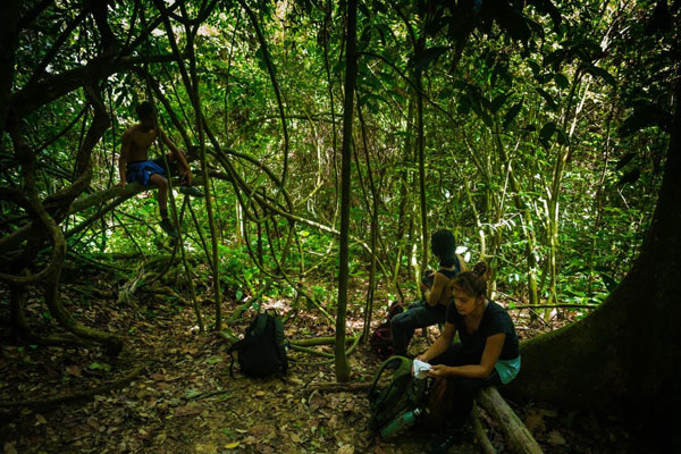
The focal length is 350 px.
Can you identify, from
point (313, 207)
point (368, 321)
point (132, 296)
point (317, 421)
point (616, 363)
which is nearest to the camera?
point (616, 363)

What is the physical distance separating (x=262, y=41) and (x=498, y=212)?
130 inches

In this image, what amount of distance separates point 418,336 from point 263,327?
1.95m

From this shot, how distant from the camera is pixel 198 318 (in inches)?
157

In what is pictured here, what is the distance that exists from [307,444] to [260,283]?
129 inches

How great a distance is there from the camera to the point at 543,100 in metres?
4.05

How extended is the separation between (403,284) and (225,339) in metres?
2.75

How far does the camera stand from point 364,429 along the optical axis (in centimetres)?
254

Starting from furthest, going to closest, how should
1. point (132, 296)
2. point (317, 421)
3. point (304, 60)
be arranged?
point (304, 60) → point (132, 296) → point (317, 421)

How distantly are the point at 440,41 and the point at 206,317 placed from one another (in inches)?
168

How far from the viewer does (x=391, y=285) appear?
463 centimetres

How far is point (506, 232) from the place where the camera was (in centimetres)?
490

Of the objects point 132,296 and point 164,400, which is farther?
point 132,296

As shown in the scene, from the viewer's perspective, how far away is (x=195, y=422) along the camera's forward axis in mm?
2582

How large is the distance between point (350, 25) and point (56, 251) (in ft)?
7.65

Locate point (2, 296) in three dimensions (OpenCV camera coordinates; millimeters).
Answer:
(-3292, 680, 3381)

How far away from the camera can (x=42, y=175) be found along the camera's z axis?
3.67 metres

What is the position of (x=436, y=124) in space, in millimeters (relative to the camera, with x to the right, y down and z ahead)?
(1269, -1359, 4590)

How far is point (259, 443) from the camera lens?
7.95ft

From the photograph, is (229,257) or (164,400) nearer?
(164,400)

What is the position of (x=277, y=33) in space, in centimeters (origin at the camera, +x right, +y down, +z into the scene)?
(-123, -377, 676)

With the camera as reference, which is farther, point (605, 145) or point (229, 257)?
point (229, 257)

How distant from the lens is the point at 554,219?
4.39 metres
